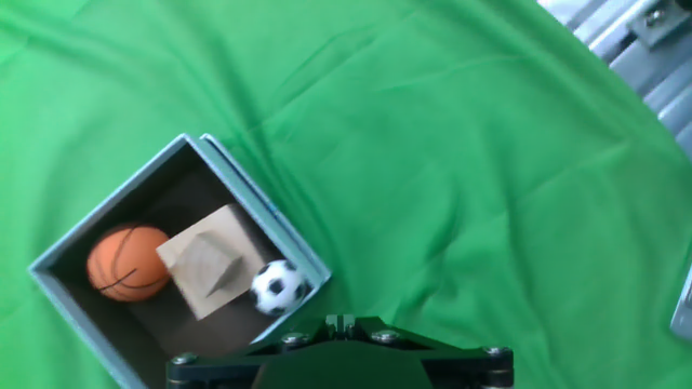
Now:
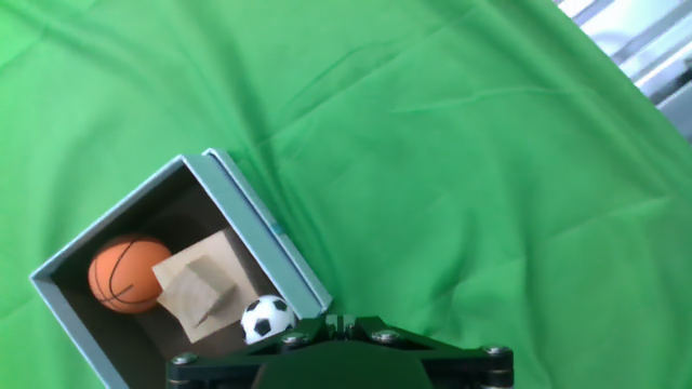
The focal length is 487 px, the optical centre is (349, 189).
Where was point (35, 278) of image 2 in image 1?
[34, 269]
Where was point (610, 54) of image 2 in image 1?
[564, 24]
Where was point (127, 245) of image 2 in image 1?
[128, 231]
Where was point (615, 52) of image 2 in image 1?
[568, 22]
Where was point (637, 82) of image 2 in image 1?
[589, 45]
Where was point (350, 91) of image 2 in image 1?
[334, 74]
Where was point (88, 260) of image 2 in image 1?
[87, 251]
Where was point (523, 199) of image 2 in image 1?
[501, 159]
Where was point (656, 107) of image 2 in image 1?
[608, 66]
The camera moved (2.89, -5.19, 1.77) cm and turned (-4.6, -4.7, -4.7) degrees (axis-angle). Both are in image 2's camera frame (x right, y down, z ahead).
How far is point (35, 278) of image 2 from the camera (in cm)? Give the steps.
In image 1: (34, 269)
Lens distortion: small
Corrected for the turn = (34, 269) rotated by (4.6, 4.7, 4.7) degrees = (86, 204)
Parallax in y = 204 - 278 = -74 px
Pixels from centre = 204 - 189 = 15 px
Depth = (focal length * move down - pixels from centre * move ahead) / parallax = (487 * (-5.19) - 15 * 1.77) / (-74) = (-2527.53 - 26.55) / (-74) = -2554.08 / (-74) = 34.5 cm
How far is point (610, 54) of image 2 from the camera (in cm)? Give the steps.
In image 1: (564, 24)
Lens distortion: small
Corrected for the turn = (564, 24) rotated by (4.6, 4.7, 4.7) degrees = (637, -8)
Parallax in y = -8 - 54 = -62 px
Pixels from centre = -8 - 189 = -197 px
Depth = (focal length * move down - pixels from centre * move ahead) / parallax = (487 * (-5.19) - (-197) * 1.77) / (-62) = (-2527.53 - (-348.69)) / (-62) = -2178.84 / (-62) = 35.1 cm
